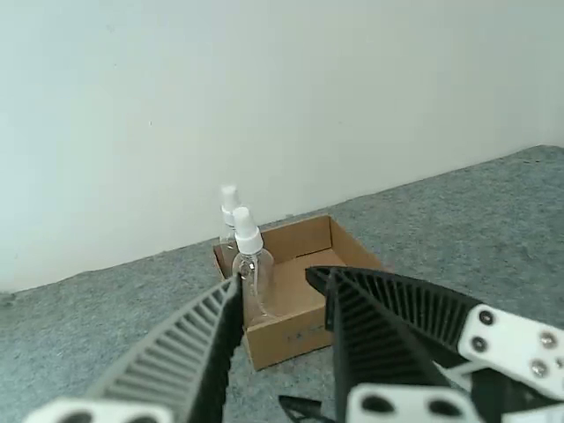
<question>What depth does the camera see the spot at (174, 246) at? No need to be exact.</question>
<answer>67 cm.</answer>
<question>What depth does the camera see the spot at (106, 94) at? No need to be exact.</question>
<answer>53 cm.</answer>
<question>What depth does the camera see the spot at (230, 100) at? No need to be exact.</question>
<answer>60 cm.</answer>
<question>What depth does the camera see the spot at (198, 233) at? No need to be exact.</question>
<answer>68 cm.</answer>
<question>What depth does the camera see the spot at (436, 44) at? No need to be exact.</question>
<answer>67 cm.</answer>
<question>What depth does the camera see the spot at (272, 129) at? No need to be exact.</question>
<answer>65 cm.</answer>
